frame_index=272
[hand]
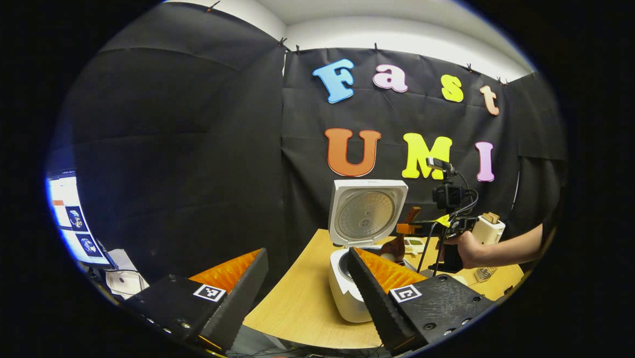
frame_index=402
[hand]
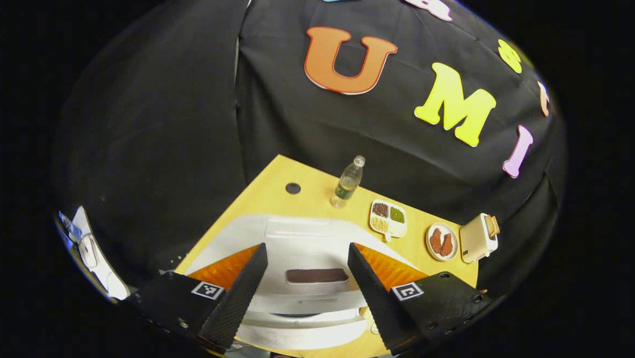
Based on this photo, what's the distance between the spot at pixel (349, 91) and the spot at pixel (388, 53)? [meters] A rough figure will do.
0.22 m
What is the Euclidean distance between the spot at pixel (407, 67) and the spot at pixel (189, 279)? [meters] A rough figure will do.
0.71 m
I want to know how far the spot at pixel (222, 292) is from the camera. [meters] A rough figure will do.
0.06 m
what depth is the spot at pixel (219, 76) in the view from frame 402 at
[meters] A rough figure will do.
0.46 m
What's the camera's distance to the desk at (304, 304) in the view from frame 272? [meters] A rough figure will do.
0.37 m
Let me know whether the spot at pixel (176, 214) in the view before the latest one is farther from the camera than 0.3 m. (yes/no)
yes
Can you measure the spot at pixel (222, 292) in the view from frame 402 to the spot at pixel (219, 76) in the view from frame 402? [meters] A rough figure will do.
0.70 m
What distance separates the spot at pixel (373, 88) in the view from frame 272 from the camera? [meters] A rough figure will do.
0.85 m
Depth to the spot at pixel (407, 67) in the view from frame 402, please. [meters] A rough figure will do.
0.41 m
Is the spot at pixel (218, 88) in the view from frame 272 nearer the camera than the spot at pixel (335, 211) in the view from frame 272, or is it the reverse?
the spot at pixel (335, 211) in the view from frame 272
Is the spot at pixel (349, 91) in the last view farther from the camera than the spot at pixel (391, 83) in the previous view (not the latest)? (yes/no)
no
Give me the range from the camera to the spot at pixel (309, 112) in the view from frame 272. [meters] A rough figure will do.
0.94 m
